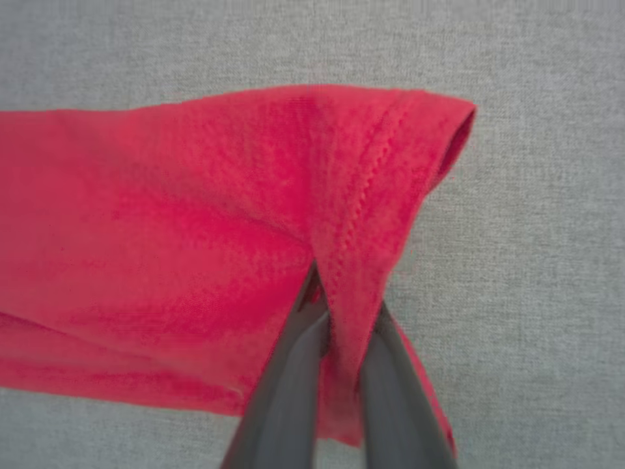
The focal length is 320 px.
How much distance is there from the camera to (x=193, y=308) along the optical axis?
0.140 meters

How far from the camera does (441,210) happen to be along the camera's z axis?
130 millimetres

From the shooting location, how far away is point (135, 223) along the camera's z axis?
0.147 metres

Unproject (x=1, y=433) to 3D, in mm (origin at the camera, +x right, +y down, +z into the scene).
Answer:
(-168, 107, 169)

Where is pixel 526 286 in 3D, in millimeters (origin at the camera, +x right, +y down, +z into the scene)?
(86, 21, 124)

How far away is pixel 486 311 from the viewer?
12.6 cm

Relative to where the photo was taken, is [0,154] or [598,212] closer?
[598,212]

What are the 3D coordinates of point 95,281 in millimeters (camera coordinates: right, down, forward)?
(-99, 21, 149)

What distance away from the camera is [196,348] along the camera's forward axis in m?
0.138

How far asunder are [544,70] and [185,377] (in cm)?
20.5

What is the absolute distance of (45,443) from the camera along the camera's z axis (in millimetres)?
163

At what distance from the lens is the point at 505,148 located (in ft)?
0.421

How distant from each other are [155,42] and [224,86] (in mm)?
45

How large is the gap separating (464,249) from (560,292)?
0.135 ft

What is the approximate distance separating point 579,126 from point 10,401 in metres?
0.303

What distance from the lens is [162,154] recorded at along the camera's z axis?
136mm

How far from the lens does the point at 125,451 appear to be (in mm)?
154

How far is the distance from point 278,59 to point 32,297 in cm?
16.0

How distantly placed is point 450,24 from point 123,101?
0.156m

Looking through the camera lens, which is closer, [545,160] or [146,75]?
[545,160]
